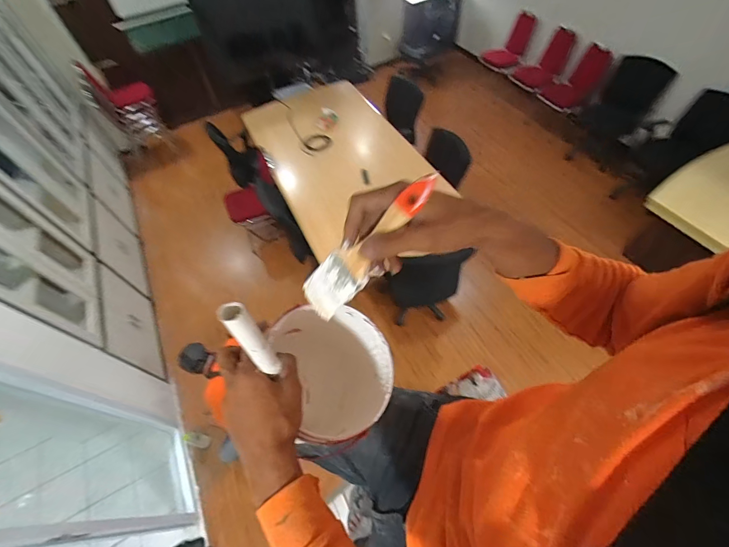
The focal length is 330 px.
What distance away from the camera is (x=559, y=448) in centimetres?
26.3

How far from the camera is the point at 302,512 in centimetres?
29.2

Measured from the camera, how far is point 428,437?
496mm

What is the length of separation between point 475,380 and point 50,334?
2213mm

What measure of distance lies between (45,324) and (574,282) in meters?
2.402

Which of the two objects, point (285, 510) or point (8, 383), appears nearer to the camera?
point (285, 510)

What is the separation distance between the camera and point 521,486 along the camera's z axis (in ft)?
0.970

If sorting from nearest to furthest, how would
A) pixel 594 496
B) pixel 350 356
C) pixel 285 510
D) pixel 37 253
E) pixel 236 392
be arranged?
pixel 594 496 < pixel 285 510 < pixel 236 392 < pixel 350 356 < pixel 37 253

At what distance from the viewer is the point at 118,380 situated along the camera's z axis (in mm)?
2171

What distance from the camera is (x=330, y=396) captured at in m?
0.570

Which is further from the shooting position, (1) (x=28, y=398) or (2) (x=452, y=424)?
(1) (x=28, y=398)

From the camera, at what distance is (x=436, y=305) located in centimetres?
283.3

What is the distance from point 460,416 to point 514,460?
18.1cm

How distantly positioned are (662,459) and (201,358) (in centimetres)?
243.5

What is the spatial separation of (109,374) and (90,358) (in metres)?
0.177

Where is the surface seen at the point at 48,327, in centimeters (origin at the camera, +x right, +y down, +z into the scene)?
(-169.2, 29.0, 178.7)

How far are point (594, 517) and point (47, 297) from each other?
9.298 feet

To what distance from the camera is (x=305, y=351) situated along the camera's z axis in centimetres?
56.5

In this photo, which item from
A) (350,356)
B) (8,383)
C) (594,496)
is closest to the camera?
(594,496)

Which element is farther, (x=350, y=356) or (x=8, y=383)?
(x=8, y=383)

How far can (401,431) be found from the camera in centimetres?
52.7

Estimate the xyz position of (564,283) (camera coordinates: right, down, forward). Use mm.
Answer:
(216, 11, 361)

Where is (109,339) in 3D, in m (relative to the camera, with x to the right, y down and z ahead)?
(-1.750, 0.452, 2.287)
